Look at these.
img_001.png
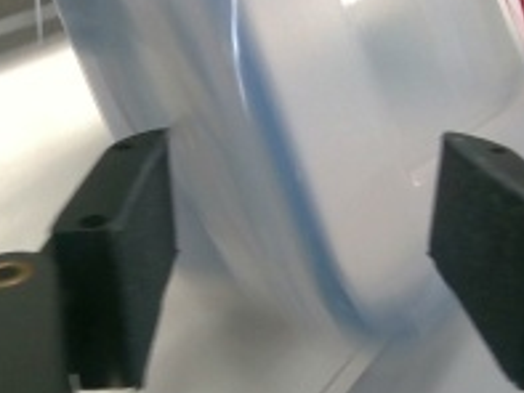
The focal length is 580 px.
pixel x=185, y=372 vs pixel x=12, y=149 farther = pixel x=12, y=149
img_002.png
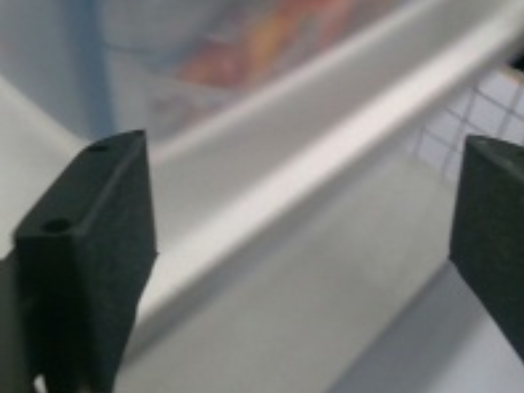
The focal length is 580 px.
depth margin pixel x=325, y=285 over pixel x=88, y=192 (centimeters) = 27
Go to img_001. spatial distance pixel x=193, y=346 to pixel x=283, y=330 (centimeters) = 6
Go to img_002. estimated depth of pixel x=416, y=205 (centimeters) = 41
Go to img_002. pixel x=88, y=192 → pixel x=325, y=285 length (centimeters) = 28
